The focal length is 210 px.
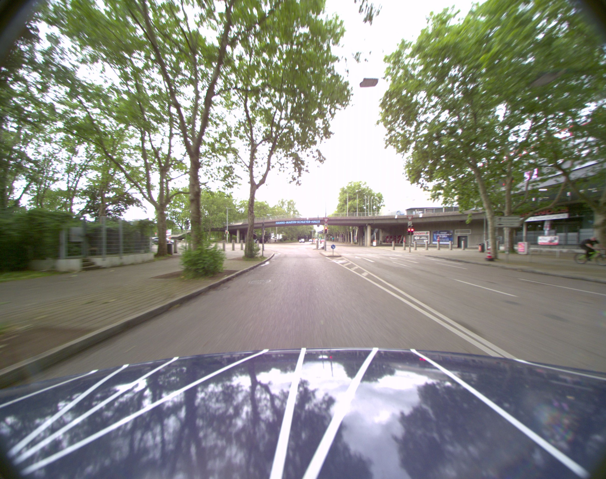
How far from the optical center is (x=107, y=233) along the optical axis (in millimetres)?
10902

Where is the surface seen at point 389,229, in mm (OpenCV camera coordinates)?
(24309, -3531, 60427)

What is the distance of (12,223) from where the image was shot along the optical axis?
30.3 ft

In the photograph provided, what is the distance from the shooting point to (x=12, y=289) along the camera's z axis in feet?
22.9

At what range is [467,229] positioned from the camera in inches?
1492

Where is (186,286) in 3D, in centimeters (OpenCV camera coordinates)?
(-424, 162, 770)

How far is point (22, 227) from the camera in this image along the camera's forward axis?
919 centimetres

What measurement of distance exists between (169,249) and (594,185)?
3655 centimetres

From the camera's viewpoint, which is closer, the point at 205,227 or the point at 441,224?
the point at 441,224

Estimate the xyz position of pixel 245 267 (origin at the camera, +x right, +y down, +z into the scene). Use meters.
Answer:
(-3.47, 1.53, 12.54)

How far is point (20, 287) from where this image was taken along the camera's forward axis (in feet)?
23.8

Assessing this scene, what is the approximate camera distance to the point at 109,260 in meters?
11.0

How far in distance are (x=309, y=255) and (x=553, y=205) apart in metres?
24.3

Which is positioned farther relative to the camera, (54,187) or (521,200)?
(54,187)

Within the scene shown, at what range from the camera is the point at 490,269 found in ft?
45.6

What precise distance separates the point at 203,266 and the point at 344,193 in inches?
2460

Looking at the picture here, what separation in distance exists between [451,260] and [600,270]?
24.0 feet

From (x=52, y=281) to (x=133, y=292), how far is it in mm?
4373

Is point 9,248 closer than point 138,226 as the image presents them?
Yes

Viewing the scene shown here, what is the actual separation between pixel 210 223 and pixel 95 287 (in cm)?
5551

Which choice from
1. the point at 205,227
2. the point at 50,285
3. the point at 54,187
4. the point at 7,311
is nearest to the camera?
the point at 7,311

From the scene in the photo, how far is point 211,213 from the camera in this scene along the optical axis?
211 feet

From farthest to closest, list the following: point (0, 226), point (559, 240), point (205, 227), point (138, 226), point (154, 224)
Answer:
point (205, 227) → point (559, 240) → point (154, 224) → point (138, 226) → point (0, 226)
